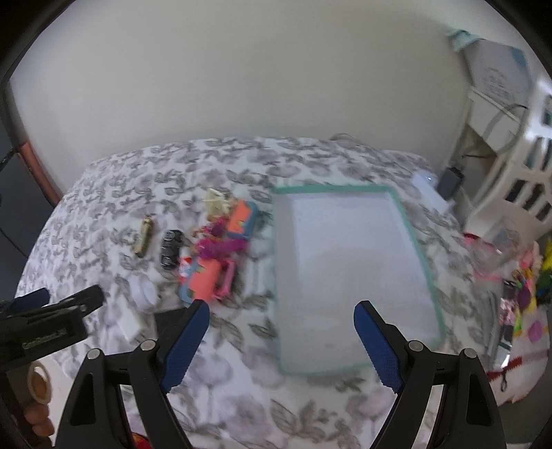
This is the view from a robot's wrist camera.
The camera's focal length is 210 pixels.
Input: Could you estimate how far the tray at (415, 250) is from the camera? (in inches) A rough figure will do.
Output: About 12 inches.
Input: What's the z-distance of pixel (298, 269) from the camera? (in inches) A rough figure will do.
Output: Somewhere near 12 inches.
Input: How far away from the viewer does pixel (377, 244) sit? (in inches) A rough figure will do.
Output: It's roughly 13 inches from the lens.
Input: Which is farther away in this picture, pixel (257, 191) or pixel (153, 139)?
Output: The farther one is pixel (153, 139).
Input: camera distance: pixel (301, 89) less than pixel (446, 263)?
Output: no
Input: How far back from the lens is pixel (134, 97)? (in inches) A rough figure will do.
Output: Roughly 18 inches from the viewpoint.
